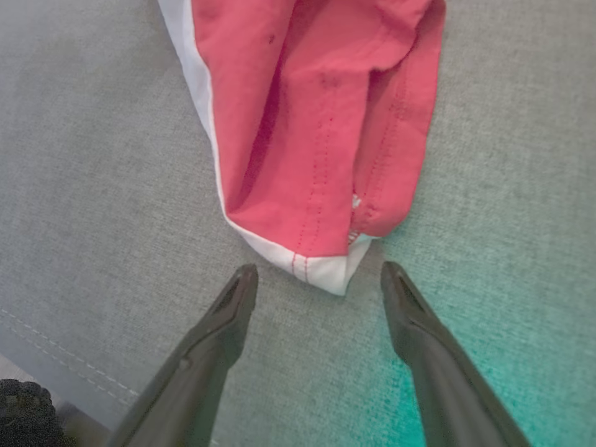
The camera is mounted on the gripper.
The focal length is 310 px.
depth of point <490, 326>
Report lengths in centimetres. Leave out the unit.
8.9
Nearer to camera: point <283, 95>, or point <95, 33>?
point <283, 95>
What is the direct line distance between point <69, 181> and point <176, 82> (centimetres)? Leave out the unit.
7.2
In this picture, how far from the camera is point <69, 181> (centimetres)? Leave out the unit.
15.5
